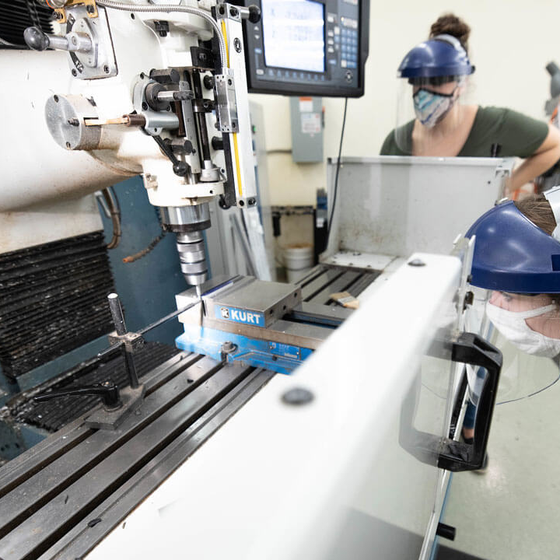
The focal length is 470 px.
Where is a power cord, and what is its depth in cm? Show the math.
Pixel: (337, 173)
Opposite edges: (327, 245), (348, 98)
Apparent size = sqrt((348 - 327)^2 + (245 - 98)^2) = 148 px
True size: about 43.7 cm
Depth = focal length * true size / apparent size = 470 * 43.7 / 148 = 138.8 cm
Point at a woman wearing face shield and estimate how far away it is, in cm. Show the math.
Pixel: (457, 117)
Opposite edges: (401, 66), (544, 171)
Apparent size = sqrt((544 - 401)^2 + (171 - 66)^2) = 177 px
True size: about 51.3 cm
Depth = focal length * true size / apparent size = 470 * 51.3 / 177 = 136.2 cm
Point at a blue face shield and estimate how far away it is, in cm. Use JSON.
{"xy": [555, 253], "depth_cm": 59.5}
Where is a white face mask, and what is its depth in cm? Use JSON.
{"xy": [525, 332], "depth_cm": 69.0}
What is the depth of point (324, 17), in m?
0.919
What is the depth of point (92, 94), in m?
0.655
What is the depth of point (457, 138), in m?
1.377
